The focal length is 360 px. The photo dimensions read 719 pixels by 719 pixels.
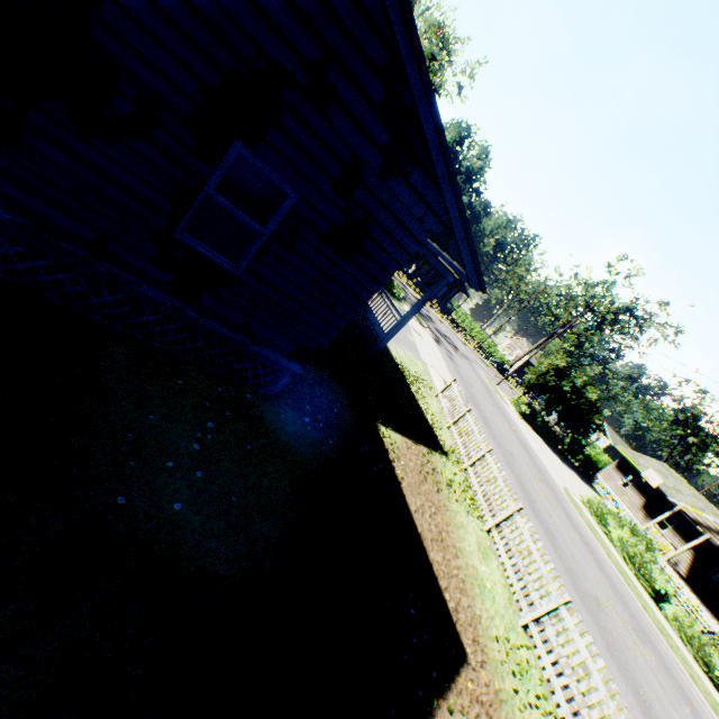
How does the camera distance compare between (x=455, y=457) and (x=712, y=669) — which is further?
(x=712, y=669)

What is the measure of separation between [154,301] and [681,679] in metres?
21.6

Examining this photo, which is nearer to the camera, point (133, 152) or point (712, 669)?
point (133, 152)

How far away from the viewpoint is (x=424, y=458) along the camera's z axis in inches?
430

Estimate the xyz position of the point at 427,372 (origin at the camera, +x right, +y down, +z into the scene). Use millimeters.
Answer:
(3657, 695, 19344)

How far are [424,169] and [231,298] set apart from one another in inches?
142

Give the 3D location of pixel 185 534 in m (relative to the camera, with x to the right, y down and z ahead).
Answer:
(-2.06, 2.07, 4.26)

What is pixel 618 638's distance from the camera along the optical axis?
1185 cm

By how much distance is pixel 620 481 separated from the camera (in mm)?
39750

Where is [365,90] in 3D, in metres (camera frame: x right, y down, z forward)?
(0.08, -3.47, 4.63)

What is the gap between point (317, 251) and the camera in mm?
5770

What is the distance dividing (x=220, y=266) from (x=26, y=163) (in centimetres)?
237

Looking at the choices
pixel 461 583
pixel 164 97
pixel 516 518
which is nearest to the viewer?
pixel 164 97

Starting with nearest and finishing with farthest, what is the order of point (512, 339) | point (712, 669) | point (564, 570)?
point (564, 570)
point (712, 669)
point (512, 339)

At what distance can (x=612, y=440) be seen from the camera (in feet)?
261

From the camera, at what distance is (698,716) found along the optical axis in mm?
12055

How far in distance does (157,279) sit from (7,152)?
6.58 ft

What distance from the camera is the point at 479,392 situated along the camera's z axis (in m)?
27.6

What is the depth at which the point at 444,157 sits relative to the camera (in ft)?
15.8

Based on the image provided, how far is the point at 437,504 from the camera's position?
9.41 metres

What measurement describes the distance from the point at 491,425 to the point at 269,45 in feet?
70.1

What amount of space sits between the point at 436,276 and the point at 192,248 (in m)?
61.6

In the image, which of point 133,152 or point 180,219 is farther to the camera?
point 180,219
